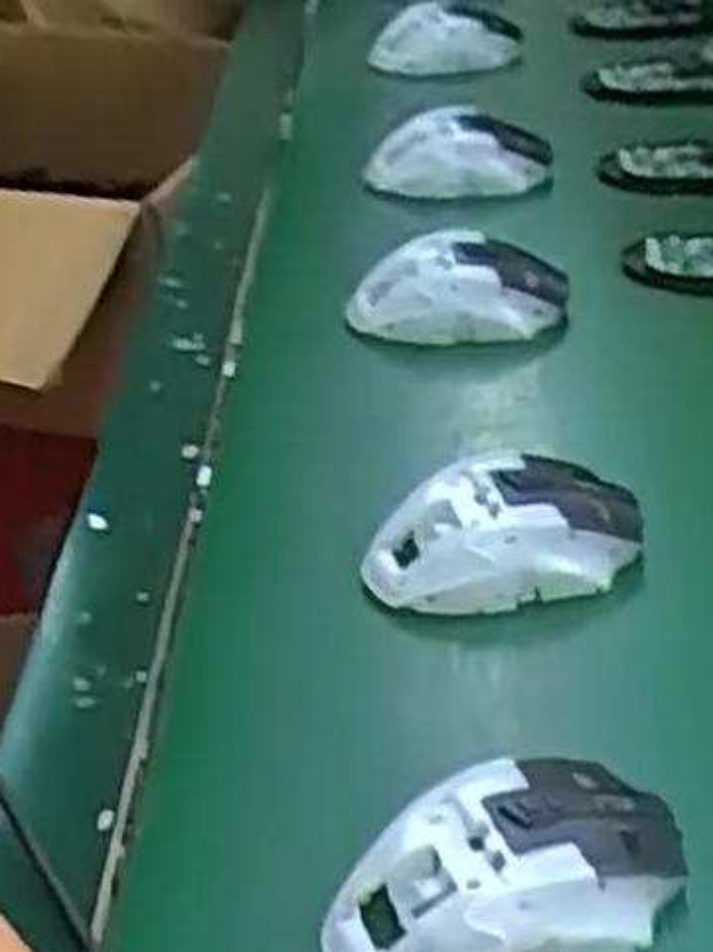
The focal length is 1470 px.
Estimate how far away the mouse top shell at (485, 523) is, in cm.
61.3
